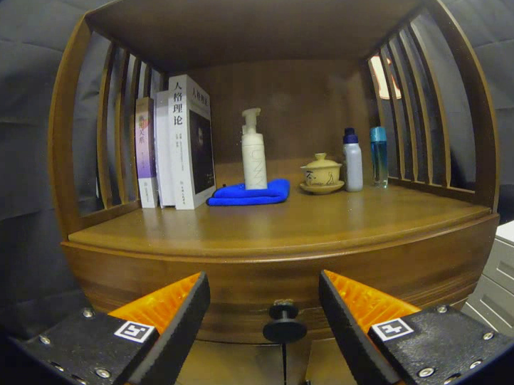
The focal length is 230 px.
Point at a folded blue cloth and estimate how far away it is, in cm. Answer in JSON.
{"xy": [250, 193], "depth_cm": 39.7}
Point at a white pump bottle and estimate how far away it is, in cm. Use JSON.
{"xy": [255, 149], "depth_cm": 43.4}
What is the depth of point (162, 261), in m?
0.194
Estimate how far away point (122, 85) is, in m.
0.337
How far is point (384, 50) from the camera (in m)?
0.392
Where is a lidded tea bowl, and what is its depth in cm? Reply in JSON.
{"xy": [322, 173], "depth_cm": 42.7}
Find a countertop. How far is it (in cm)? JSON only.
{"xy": [284, 225], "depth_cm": 26.6}
